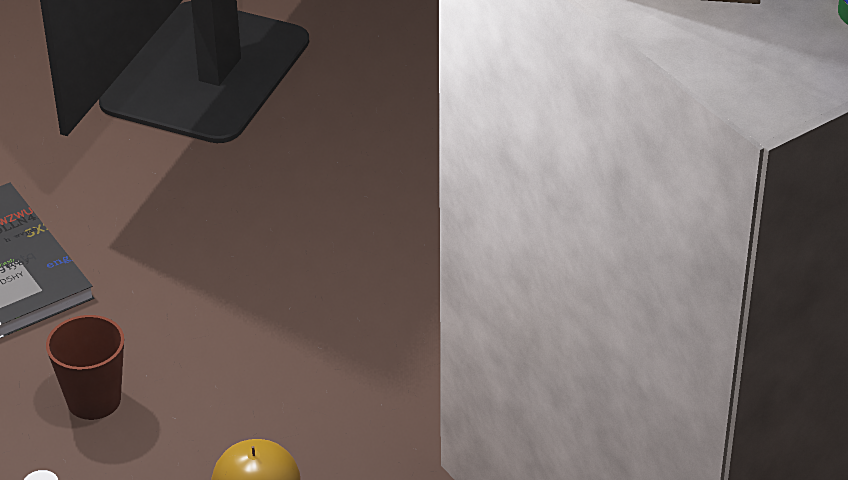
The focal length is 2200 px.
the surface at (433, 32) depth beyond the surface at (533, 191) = 0.85 meters.
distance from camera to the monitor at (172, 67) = 2.44 meters.
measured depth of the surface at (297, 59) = 2.46 meters.
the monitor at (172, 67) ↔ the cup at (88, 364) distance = 0.48 meters.
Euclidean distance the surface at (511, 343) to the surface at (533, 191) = 0.18 meters.
